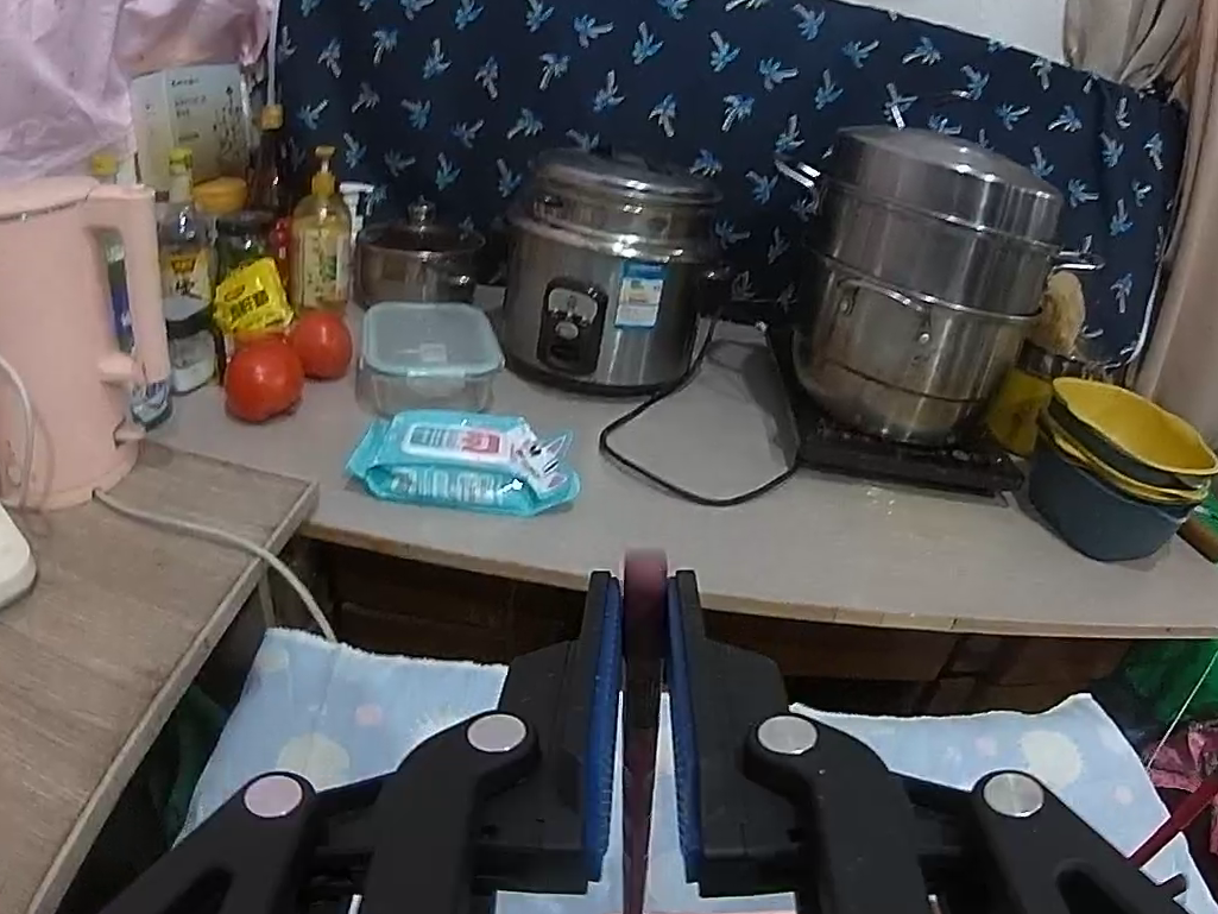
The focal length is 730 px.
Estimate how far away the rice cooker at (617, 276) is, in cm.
84.1
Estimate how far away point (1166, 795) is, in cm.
71.3
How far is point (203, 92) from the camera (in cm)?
82.4
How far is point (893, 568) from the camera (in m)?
0.640
